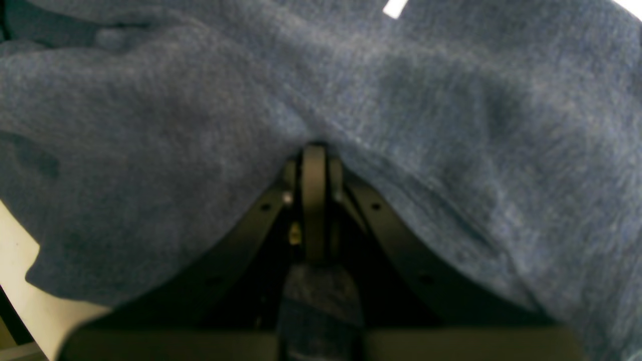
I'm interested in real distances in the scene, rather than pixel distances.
Please give distance of the spot at pixel (274, 193) from the spot at pixel (506, 200). Answer: 9.3 centimetres
Please give distance of the spot at pixel (106, 261) from the spot at pixel (559, 150). Answer: 18.8 centimetres
Please give distance of the spot at pixel (533, 149) from the spot at pixel (310, 218). Answer: 9.2 centimetres
Is the spot at pixel (106, 261) less than 5 centimetres away from where the picture was taken? Return a boolean. Answer: False
